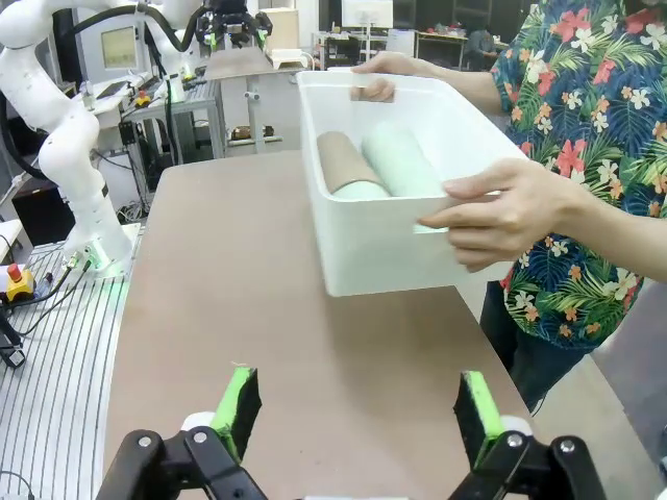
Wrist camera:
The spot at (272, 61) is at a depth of 83.1 in.
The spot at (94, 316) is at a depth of 30.5 in.
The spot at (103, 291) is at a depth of 33.0 in.
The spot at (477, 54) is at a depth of 186.3 in.
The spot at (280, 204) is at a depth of 34.0 in.
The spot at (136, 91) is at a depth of 90.1 in.
